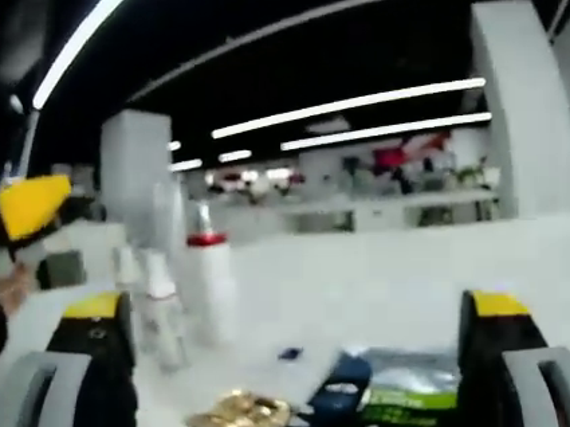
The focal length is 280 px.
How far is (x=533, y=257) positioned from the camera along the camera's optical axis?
1.185 feet

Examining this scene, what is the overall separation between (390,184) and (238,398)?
425.4 cm

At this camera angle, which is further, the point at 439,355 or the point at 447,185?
the point at 447,185

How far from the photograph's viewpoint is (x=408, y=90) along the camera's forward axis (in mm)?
3802

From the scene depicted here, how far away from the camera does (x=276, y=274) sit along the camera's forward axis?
0.59 m

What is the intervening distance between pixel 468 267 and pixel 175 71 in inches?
146.39

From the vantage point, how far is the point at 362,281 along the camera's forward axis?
1.562 ft

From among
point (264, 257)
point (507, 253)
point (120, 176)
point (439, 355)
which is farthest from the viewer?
point (120, 176)

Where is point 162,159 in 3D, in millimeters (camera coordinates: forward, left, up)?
(3938, 1832, 762)

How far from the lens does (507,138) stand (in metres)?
1.85

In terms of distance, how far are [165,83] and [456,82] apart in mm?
4338

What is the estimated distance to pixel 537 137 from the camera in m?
1.65

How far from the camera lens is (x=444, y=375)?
6.98 inches

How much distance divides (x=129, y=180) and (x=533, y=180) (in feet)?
15.13

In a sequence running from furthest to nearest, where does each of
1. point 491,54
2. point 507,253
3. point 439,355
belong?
point 491,54 → point 507,253 → point 439,355

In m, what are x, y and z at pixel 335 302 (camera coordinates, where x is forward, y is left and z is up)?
(0.400, -0.072, -0.132)

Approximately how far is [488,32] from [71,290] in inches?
124.18

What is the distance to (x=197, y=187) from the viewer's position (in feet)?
16.07

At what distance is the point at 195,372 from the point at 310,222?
105.81 inches

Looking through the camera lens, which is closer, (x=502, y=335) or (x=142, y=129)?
(x=502, y=335)

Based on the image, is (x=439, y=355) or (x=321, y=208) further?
(x=321, y=208)

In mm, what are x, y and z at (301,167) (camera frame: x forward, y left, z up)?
(4840, -274, 791)

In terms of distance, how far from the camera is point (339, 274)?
1.769ft
